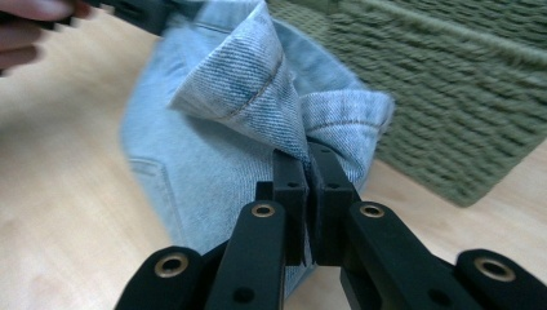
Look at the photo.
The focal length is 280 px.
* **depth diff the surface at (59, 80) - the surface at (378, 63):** 131 millimetres.
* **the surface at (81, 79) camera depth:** 330 millimetres.
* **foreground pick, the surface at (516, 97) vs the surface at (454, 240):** The surface at (516, 97).
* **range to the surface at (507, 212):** 213 millimetres.
